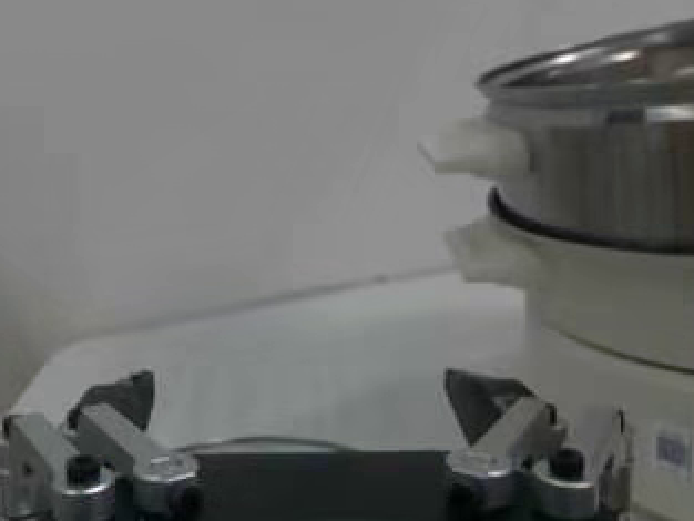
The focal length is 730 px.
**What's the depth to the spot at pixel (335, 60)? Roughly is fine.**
720mm

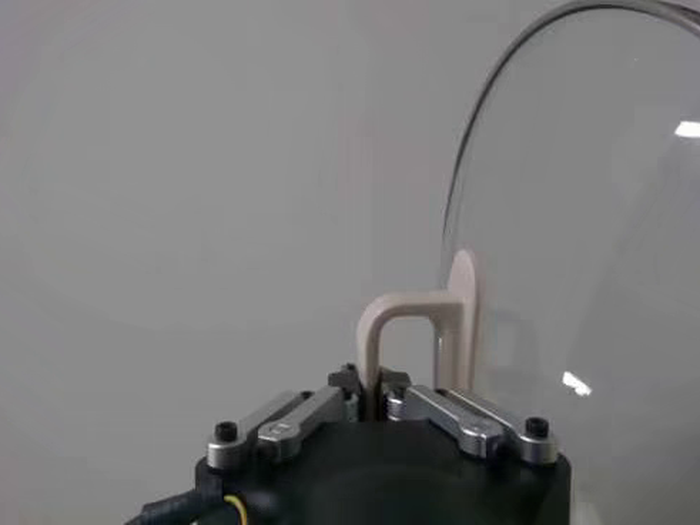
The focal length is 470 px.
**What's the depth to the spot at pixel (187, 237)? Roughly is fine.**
689mm

